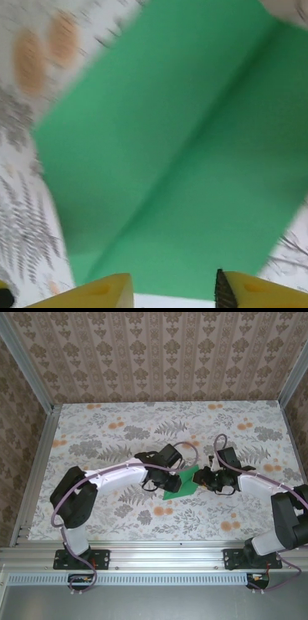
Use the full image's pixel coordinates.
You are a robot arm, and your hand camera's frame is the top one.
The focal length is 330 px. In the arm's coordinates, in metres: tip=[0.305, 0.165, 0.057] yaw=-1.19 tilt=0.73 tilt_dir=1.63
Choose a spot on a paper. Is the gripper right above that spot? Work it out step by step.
Paper: at (203, 154)
Where the gripper would land: (251, 232)
Gap right in the image ≈ -0.022 m
Gap up in the image ≈ 0.028 m
Image right, in the arm's axes = (cos(yaw), sin(yaw)) = (cos(-1.19), sin(-1.19)) = (0.372, -0.928)
Image up, in the arm's axes = (-sin(yaw), cos(yaw)) = (0.928, 0.372)
Move = gap right × image right + gap up × image up = -0.022 × (0.372, -0.928) + 0.028 × (0.928, 0.372) = (0.018, 0.031) m
New position = tip + move = (0.305, 0.165) + (0.018, 0.031) = (0.323, 0.196) m
Distance to move = √(0.018² + 0.031²) = 0.036 m
Lined up (within 0.02 m)? 0.036 ≥ 0.02, so no
